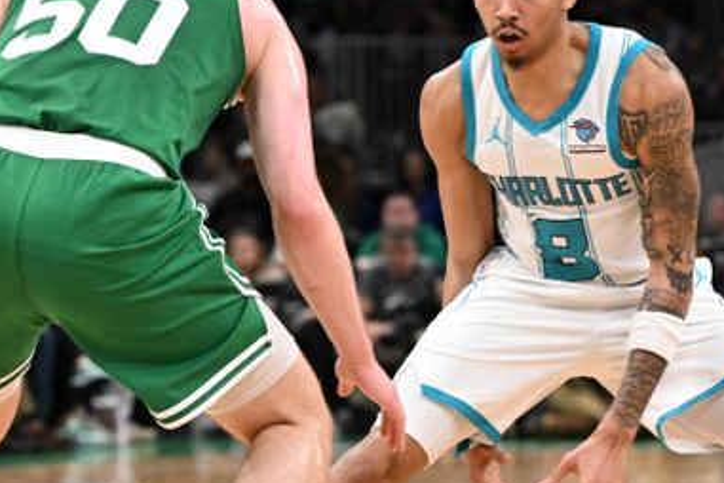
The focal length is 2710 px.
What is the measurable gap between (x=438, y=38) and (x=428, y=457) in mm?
17324

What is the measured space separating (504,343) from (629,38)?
838mm

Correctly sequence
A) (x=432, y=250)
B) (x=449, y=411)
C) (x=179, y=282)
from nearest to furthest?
(x=179, y=282)
(x=449, y=411)
(x=432, y=250)

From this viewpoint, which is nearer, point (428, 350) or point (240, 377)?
point (240, 377)

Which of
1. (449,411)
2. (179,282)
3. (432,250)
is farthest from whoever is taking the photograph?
(432,250)

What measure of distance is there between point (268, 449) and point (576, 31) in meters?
1.67

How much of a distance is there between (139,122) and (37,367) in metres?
13.3

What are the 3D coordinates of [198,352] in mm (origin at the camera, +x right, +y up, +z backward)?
(-341, -232, -5661)

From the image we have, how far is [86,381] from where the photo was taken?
64.7ft

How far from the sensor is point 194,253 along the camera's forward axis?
565 centimetres

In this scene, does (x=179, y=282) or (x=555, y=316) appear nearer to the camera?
(x=179, y=282)

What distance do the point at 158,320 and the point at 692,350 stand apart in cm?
168

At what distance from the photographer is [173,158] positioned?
575cm

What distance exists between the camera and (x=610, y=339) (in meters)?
6.91

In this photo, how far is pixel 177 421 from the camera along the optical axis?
569 cm

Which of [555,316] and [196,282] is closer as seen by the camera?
[196,282]

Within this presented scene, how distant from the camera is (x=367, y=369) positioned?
5651 mm

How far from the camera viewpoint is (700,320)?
6806 mm

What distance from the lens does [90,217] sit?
5.56 metres

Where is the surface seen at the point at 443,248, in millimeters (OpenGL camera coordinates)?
(578, -47, -19200)

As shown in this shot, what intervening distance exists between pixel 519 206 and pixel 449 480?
8424 millimetres

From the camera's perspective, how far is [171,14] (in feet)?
18.9

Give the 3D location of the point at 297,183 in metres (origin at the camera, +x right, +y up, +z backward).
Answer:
(-0.13, 0.12, -5.63)
